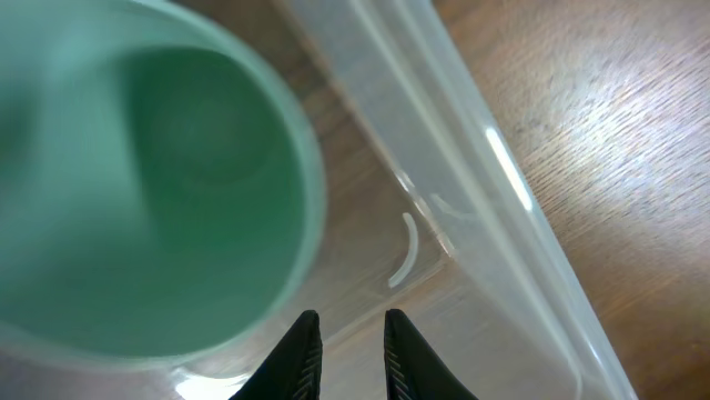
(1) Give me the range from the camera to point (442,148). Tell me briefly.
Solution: About 163mm from the camera.
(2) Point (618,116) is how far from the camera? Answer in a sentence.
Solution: It's about 165mm away.
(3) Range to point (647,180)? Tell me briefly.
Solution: Roughly 176mm.
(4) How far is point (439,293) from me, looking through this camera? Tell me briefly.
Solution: Somewhere near 186mm.
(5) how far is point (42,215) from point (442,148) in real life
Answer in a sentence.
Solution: It's about 177mm.
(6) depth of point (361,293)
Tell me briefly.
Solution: About 183mm from the camera.
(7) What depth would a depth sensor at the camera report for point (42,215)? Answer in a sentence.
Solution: It's about 154mm away.
